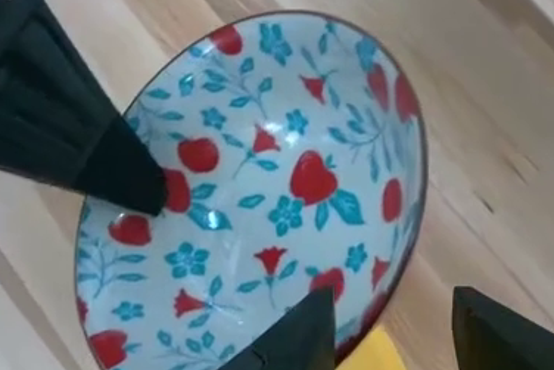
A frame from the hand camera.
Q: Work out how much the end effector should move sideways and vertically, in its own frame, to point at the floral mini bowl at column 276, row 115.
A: Left: 0.035 m, up: 0.031 m.
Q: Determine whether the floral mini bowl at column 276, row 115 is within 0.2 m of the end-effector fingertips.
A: Yes.
